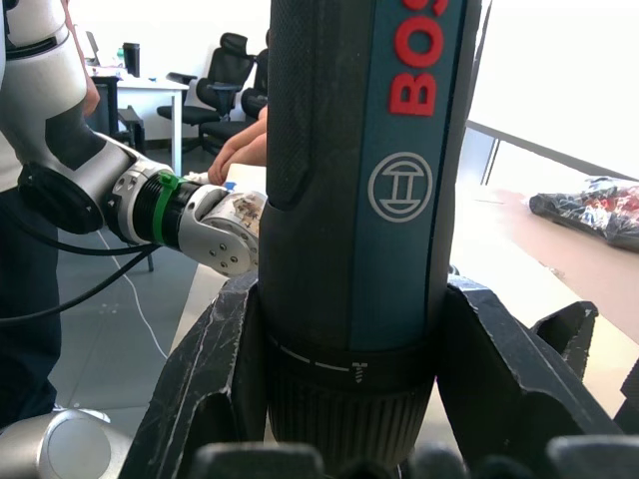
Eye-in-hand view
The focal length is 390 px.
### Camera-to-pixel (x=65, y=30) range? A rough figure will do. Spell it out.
Two hundred thirty-nine millimetres.

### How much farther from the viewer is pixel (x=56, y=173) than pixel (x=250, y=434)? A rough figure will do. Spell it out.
Two hundred millimetres.

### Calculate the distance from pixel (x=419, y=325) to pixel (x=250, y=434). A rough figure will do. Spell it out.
Thirty-five millimetres.

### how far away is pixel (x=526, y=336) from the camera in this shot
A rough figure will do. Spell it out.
Sixty-four millimetres.

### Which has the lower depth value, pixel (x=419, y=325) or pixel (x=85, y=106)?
Pixel (x=419, y=325).

